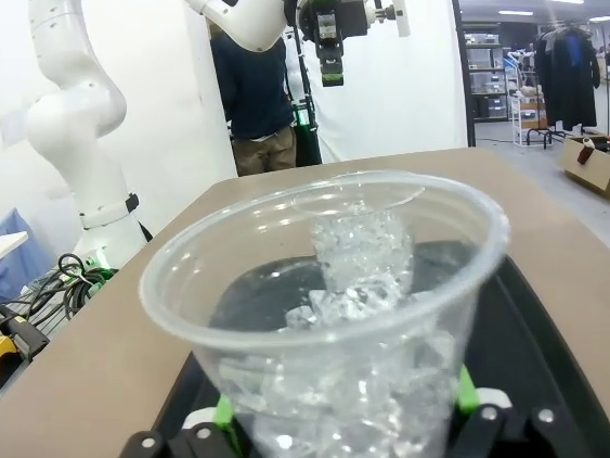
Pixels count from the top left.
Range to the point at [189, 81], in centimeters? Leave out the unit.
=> 166.6
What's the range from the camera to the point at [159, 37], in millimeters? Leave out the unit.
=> 1591
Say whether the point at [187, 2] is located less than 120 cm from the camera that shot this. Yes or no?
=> yes
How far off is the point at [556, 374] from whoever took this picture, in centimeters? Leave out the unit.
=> 18.6
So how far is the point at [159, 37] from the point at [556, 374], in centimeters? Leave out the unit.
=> 188.9
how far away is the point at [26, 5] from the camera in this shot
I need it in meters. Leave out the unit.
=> 1.556
